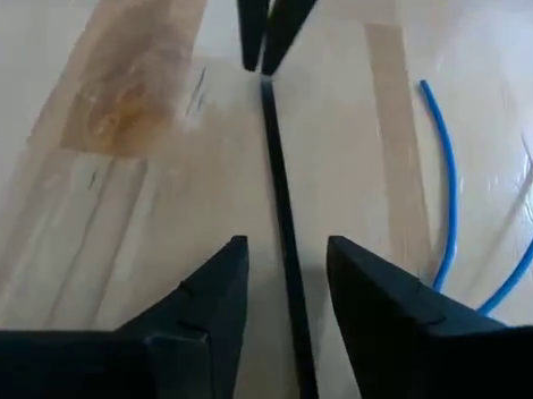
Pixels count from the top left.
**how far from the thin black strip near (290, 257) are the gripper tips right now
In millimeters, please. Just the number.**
4

